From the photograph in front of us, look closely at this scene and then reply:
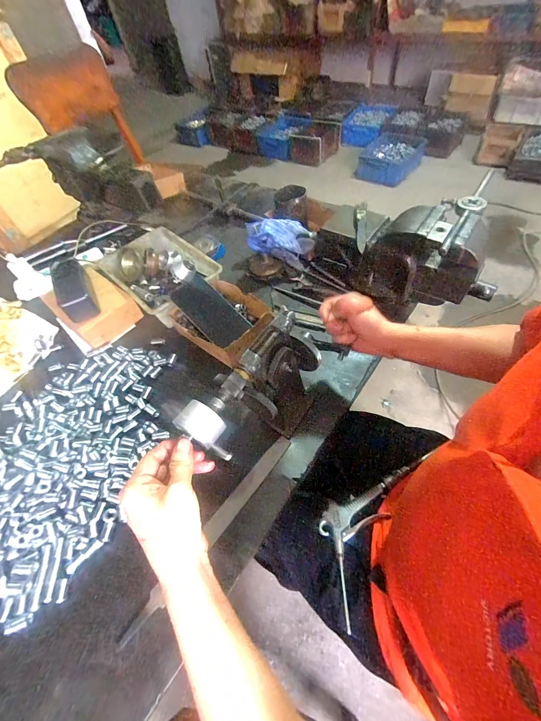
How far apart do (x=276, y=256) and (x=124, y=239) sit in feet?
1.579

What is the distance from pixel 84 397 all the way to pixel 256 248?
17.87 inches

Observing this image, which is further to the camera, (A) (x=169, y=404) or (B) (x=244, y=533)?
(A) (x=169, y=404)

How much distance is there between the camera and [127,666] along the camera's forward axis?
0.359 m

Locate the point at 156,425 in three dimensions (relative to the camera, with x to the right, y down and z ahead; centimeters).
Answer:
(-18.7, 10.7, 52.4)

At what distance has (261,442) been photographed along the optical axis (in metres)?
0.491

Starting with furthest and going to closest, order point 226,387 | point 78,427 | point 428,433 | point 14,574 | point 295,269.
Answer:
point 295,269
point 428,433
point 78,427
point 14,574
point 226,387

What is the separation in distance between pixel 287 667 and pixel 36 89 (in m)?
2.036

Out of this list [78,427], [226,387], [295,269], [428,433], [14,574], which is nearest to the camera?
[226,387]

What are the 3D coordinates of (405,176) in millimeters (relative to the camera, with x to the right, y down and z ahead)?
(1043, -1418, 2380)

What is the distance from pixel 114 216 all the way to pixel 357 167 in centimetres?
193.9

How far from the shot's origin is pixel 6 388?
2.019 feet

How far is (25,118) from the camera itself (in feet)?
5.223

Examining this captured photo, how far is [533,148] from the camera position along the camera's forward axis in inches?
77.12

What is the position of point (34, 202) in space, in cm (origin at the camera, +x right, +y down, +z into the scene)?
(-134.4, -90.3, 184.2)

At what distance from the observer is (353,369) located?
55.3 centimetres

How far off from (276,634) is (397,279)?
3.060 feet

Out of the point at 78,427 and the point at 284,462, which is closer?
the point at 284,462

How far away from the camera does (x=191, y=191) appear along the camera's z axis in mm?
1002

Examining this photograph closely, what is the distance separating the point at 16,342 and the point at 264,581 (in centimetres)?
88.0

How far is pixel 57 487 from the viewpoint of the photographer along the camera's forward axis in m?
0.459

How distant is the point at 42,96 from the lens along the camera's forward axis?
119.4cm

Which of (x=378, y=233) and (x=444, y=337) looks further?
(x=378, y=233)
